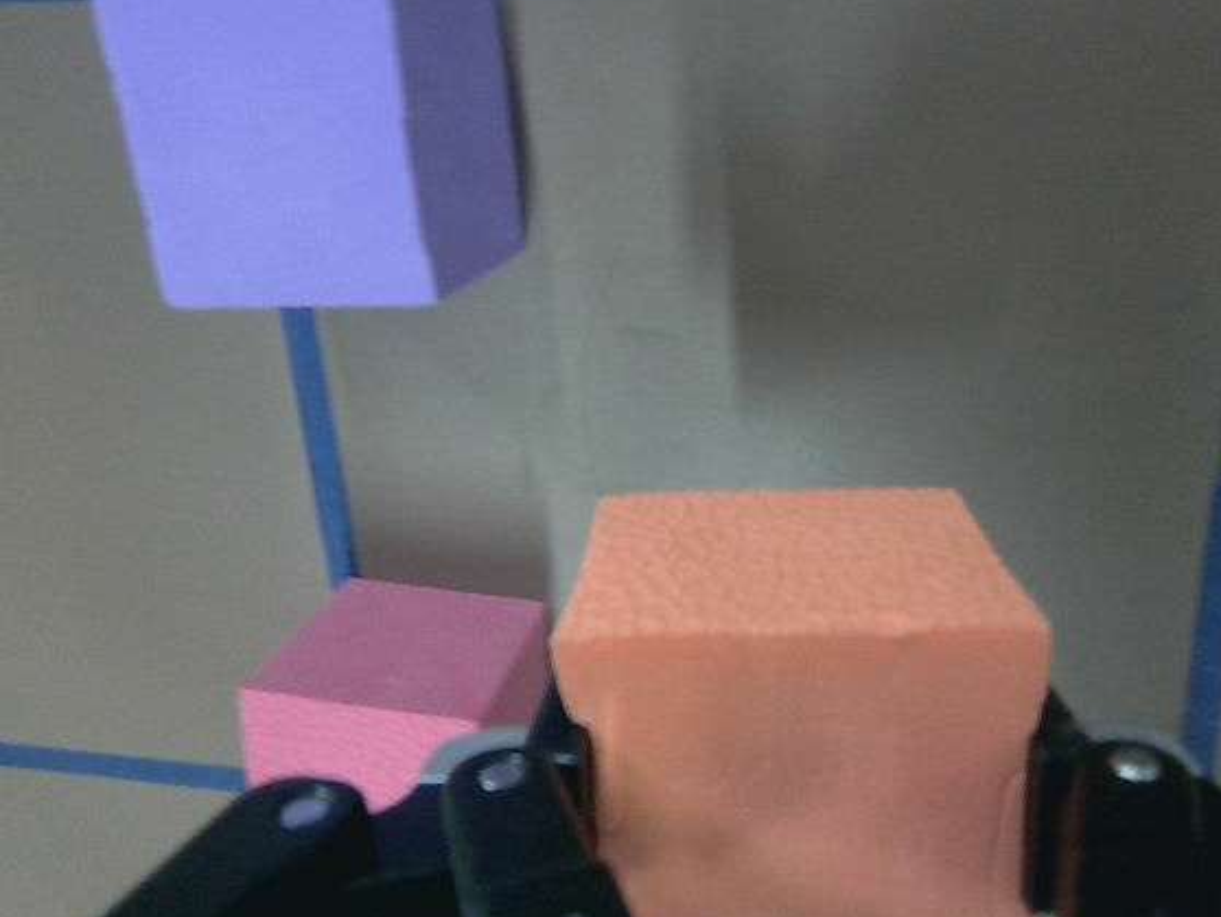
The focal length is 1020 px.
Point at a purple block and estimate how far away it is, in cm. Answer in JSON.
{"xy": [318, 121], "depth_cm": 19.1}
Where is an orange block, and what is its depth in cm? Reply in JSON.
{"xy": [804, 675], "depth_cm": 12.4}
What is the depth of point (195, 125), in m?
0.194
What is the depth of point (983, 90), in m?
0.229
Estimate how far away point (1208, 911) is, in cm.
7.9
